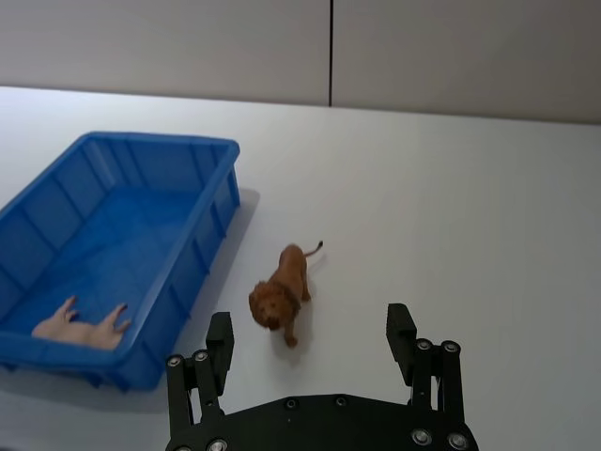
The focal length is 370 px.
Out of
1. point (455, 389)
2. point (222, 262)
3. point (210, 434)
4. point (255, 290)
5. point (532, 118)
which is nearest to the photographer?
point (210, 434)

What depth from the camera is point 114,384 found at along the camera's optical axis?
27.5 centimetres

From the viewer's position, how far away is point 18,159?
1.657ft

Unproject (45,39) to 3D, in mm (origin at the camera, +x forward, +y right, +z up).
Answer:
(592, -409, 301)

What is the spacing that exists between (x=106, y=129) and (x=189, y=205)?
24.5 centimetres

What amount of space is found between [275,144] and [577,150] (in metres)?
0.372

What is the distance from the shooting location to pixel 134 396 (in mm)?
271

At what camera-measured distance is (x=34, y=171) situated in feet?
1.594

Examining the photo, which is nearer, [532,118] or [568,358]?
[568,358]

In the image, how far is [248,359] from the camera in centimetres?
29.0

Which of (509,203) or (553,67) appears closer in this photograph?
(509,203)

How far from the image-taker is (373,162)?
0.458 meters

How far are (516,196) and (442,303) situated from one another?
168mm

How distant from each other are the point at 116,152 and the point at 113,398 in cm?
25.7

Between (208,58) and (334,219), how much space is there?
34.6 centimetres

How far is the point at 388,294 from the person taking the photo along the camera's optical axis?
324mm

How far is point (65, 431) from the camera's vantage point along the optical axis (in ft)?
0.844

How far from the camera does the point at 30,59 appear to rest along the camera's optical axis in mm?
622

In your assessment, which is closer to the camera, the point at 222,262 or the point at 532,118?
the point at 222,262

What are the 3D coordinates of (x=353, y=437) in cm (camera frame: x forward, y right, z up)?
(10.1, 1.5, -5.8)

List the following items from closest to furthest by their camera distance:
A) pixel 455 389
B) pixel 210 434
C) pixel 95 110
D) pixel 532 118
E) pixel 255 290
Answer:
pixel 210 434, pixel 455 389, pixel 255 290, pixel 532 118, pixel 95 110

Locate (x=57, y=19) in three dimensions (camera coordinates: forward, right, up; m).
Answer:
(0.564, -0.371, 0.318)

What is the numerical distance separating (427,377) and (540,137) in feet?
1.481
